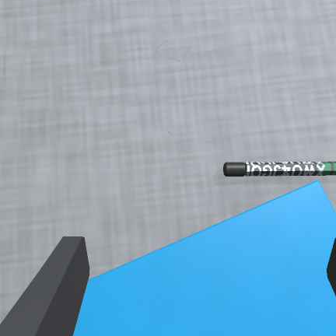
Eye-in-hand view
Prompt: How much more distant than the pencil located at <322, 168> is the surface at <174, 50>? Roughly is fine.
Response: approximately 1 inch

Prompt: Please report the distance between the lens and the surface at <204, 233>. Roughly is fine.
Response: approximately 6 inches

Prompt: What's the depth of the box located at <226, 293> in this frame? Roughly is fine.
Response: approximately 6 inches

Prompt: Estimate how far the box located at <226, 293> lies from the pencil located at <322, 168> in the physical scene. Roughly is fine.
Response: approximately 3 inches

Prompt: Of the surface at <267, 76> and the surface at <325, 217>, which is a longer way from the camera?
Response: the surface at <267, 76>

Prompt: what is distance of the surface at <34, 106> to the camera
Roughly is fine.
Response: approximately 8 inches

Prompt: Length of the straight line joining the surface at <11, 65> and the surface at <325, 217>? Roughly is fine.
Response: approximately 8 inches

Prompt: Can you tell how far the surface at <172, 204> is from the camera? Roughly is fine.
Response: approximately 7 inches

